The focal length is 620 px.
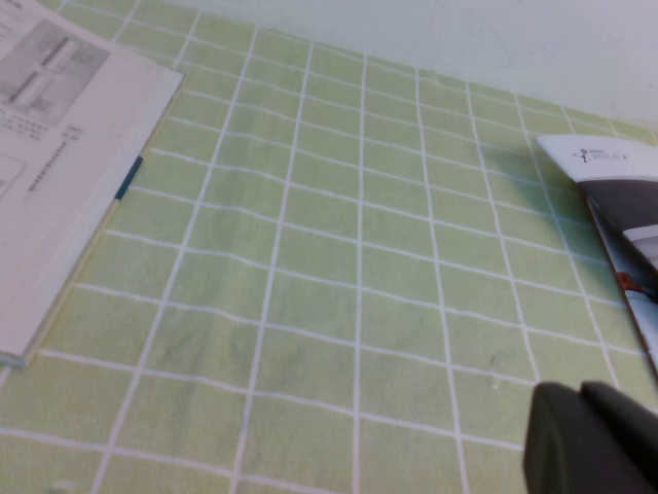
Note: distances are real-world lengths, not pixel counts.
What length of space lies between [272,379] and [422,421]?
0.073 m

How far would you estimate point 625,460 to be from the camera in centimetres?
8.9

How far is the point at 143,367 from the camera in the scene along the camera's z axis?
27.3cm

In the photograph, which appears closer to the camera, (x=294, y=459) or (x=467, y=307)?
(x=294, y=459)

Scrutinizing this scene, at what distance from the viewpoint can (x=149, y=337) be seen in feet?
0.936

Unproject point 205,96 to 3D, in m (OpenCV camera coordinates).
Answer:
(-0.085, -0.115, 0.438)

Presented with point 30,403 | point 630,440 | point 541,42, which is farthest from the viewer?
point 541,42

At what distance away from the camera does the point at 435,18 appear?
53.2 cm

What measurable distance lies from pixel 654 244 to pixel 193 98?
31.5 cm

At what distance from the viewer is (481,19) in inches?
20.93

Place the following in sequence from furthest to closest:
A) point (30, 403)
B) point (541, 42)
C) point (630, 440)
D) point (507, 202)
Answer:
point (541, 42) > point (507, 202) > point (30, 403) > point (630, 440)

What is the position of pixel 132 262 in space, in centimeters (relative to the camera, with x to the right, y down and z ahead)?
(-9.7, 0.1, 31.3)

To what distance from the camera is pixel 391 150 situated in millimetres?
456

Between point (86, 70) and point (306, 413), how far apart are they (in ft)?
0.898

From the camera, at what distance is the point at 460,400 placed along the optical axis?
0.307m

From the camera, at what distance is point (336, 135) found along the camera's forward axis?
0.450m

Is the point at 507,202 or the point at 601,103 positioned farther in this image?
the point at 601,103

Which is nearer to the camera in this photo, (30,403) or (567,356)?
(30,403)

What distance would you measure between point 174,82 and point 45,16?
9.6 centimetres

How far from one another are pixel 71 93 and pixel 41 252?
13.3cm

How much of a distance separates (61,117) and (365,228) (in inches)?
7.53

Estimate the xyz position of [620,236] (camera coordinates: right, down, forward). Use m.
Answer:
(0.188, -0.016, 0.402)

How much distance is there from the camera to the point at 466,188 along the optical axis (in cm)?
44.5
